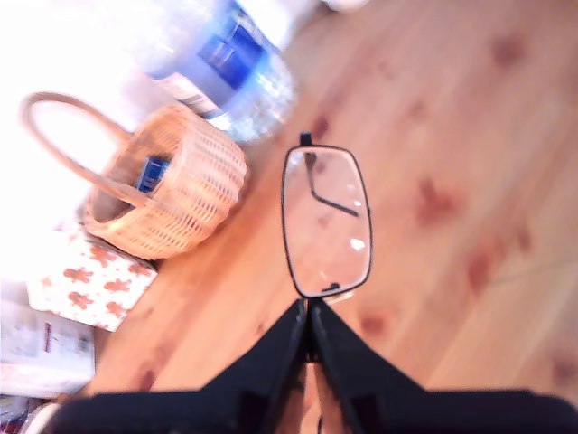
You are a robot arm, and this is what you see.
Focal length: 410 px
**Question:** Find out if the spot at pixel (492, 252) is farther than 0.2 m from the camera
Write 1 for yes and 0 for no.
**Answer:** 1

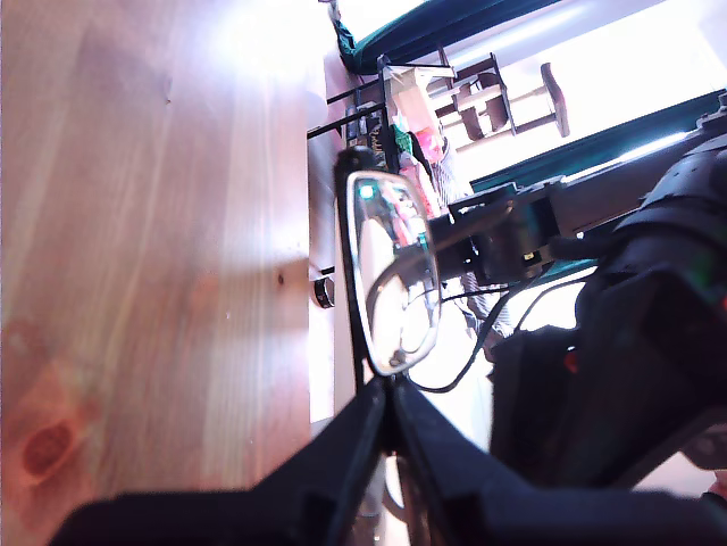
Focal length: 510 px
**Question:** Find out if the spot at pixel (286, 212) is farther than 0.7 m from the camera
Write 1 for yes and 0 for no.
**Answer:** 0

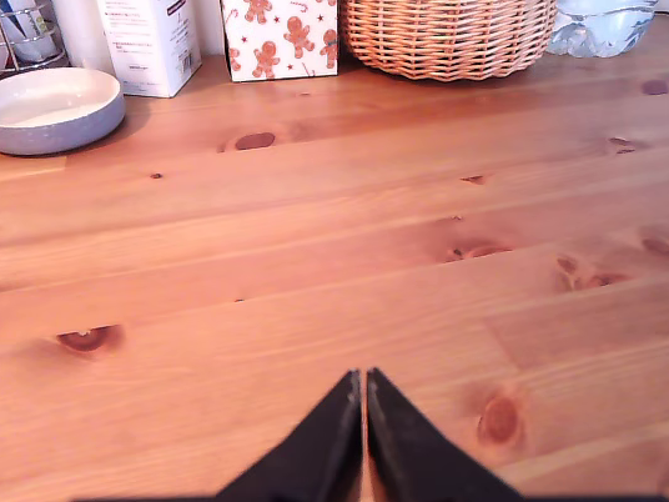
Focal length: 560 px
**Question:** Find out if the grey dish at (45, 106) is farther than 0.2 m from the camera
Write 1 for yes and 0 for no.
**Answer:** 1

